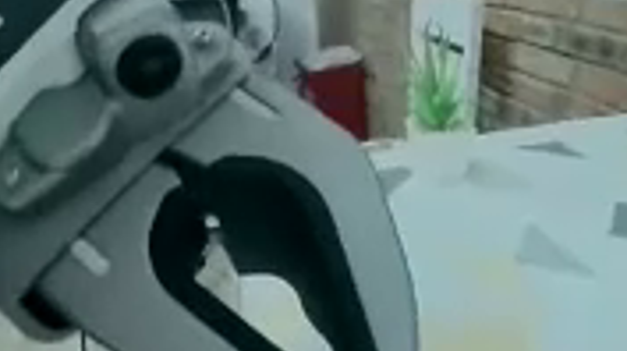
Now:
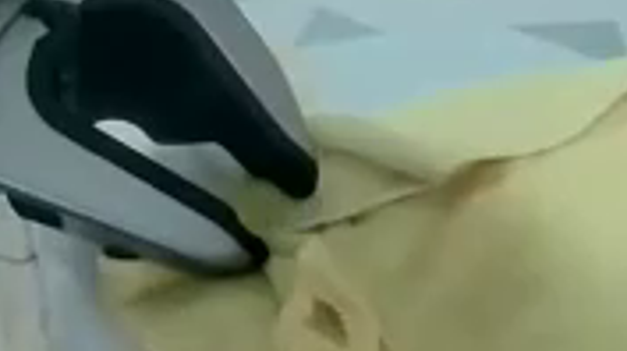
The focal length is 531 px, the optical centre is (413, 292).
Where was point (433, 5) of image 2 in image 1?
[623, 252]
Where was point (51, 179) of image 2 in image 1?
moved
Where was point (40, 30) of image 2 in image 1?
moved
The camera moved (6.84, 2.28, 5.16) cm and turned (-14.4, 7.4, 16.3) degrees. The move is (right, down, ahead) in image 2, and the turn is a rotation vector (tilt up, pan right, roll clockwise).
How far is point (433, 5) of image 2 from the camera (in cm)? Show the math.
Same point in image 1: (623, 252)
Lens distortion: too large to triangulate
Depth by eye ≈ 29.5 cm
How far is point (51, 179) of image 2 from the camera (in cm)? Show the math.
Same point in image 1: it moved, so can't triangulate
Depth by eye ≈ 12.9 cm
